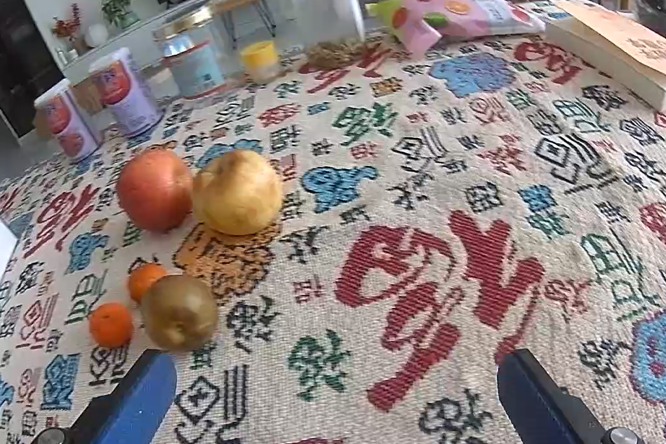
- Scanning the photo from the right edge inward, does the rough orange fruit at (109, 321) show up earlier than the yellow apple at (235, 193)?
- No.
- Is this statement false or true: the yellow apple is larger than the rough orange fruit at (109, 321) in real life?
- True.
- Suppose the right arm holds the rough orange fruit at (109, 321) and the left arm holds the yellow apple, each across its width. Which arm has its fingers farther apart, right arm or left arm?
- Left arm.
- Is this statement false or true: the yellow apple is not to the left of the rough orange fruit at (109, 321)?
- True.
